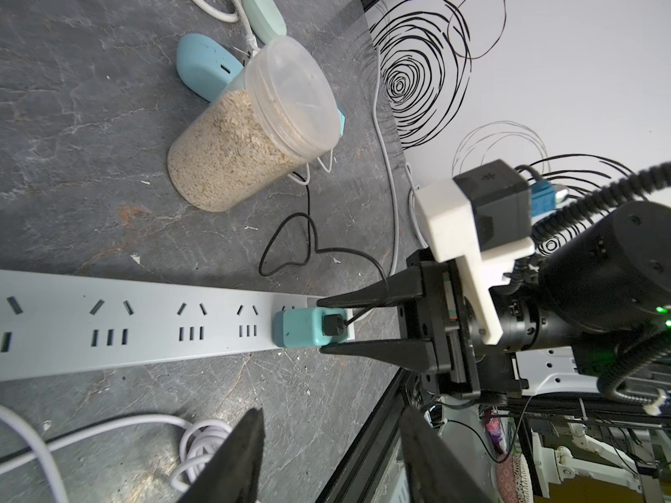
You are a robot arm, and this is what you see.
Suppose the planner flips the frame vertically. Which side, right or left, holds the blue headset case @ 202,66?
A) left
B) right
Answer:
A) left
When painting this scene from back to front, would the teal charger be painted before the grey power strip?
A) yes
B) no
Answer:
A) yes
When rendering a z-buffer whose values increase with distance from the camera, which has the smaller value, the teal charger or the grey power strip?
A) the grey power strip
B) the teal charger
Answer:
A) the grey power strip
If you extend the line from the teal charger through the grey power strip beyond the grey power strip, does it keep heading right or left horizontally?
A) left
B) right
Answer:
A) left
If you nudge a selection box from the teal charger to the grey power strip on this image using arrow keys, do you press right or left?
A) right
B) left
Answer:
B) left
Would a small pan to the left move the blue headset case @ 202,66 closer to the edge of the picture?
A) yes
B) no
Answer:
B) no
